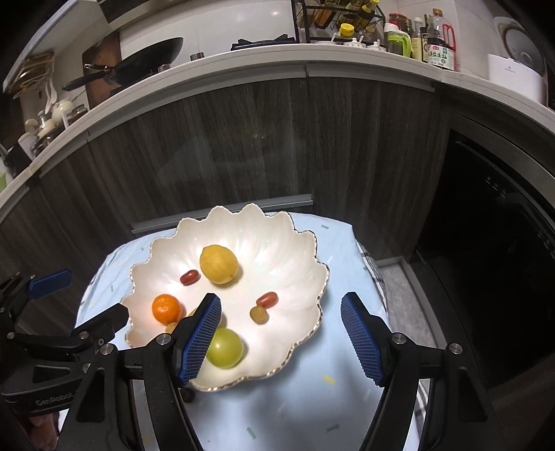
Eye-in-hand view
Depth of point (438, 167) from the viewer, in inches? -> 19.0 in.
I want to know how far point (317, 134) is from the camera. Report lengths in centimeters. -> 45.5 cm.
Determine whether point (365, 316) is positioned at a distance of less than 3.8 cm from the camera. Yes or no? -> No.
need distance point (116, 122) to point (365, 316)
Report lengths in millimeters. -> 608 mm.
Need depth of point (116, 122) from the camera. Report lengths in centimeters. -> 35.0 cm.
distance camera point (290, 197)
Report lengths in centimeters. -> 57.2 cm.
